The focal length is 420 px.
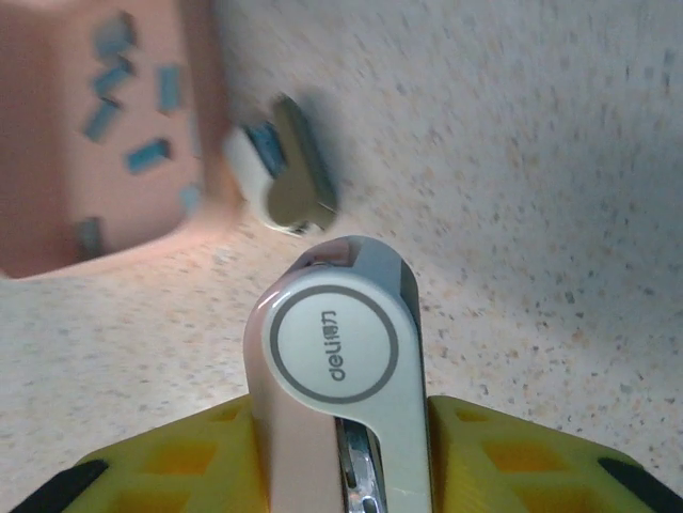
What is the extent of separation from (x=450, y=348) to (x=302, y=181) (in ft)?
0.321

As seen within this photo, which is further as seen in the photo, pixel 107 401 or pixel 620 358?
pixel 107 401

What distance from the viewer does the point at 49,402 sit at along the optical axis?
0.247 meters

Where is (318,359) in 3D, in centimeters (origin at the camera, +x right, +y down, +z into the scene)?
(-0.4, 1.6, 6.8)

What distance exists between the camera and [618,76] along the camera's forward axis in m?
0.173

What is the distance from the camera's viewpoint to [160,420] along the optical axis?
22.3 centimetres

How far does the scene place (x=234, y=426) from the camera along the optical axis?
2.93 inches

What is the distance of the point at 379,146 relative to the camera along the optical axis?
0.662ft

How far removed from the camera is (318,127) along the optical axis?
212 millimetres

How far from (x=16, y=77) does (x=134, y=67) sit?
6.8cm

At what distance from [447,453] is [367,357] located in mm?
23

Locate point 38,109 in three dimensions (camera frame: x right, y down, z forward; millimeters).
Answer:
(-186, -92, 253)

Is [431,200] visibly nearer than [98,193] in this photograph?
Yes

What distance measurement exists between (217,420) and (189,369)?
15.8 cm

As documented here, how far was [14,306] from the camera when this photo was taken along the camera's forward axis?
26.4 centimetres

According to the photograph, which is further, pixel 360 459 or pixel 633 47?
pixel 633 47

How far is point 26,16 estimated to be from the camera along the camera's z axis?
0.830 feet

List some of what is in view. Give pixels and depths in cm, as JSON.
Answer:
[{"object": "pink tray", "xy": [44, 140], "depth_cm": 25.1}, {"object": "staples", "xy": [149, 154], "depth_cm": 23.6}, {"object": "stapler", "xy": [336, 354], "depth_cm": 6.7}]
